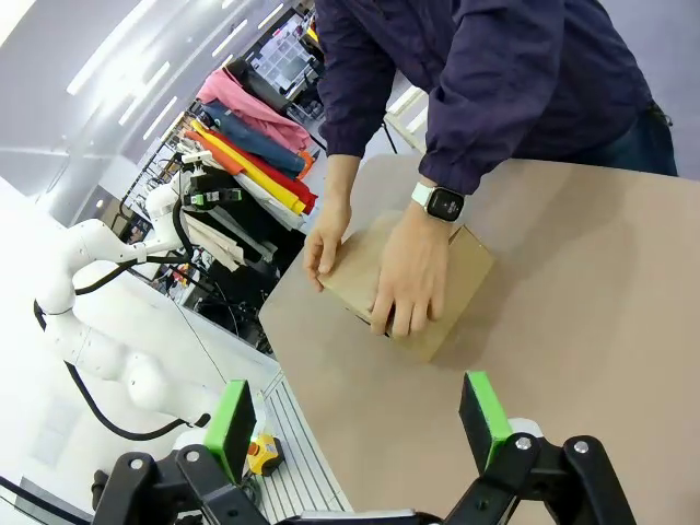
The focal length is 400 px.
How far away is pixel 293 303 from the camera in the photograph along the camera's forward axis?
3.288ft

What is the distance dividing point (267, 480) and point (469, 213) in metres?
0.781

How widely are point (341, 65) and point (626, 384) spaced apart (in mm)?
694

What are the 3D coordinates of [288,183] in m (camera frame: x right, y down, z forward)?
(-0.330, -0.462, 2.043)

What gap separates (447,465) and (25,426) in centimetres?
241.0

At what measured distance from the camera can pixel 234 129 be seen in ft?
6.293

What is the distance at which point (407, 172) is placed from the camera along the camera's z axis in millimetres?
917

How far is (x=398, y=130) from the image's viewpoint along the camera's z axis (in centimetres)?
279.2

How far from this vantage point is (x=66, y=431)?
1.758m

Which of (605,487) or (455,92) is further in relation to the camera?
(455,92)

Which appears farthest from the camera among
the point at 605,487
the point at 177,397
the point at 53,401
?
the point at 53,401

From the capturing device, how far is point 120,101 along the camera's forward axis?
12.712 feet

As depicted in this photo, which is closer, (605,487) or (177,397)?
(605,487)

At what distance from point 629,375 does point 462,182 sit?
0.921ft

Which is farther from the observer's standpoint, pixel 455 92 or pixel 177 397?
pixel 177 397

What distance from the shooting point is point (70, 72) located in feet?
7.574

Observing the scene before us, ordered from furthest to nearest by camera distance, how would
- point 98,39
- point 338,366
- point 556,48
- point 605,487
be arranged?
point 98,39
point 338,366
point 556,48
point 605,487

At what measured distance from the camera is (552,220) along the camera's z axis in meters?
0.506

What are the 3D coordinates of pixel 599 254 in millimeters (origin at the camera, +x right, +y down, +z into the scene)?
(303, -20, 419)

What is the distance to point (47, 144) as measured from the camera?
270.5 cm

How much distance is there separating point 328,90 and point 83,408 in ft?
7.088

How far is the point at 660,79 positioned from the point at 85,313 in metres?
3.066

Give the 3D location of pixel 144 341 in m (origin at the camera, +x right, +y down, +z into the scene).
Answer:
(-1.051, 0.361, 1.823)
